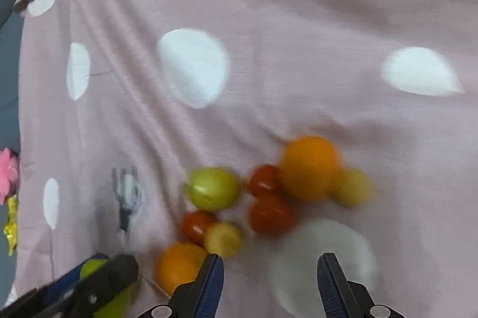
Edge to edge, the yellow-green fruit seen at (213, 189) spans 0.04 meters.
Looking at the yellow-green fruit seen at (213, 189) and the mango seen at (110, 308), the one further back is the yellow-green fruit.
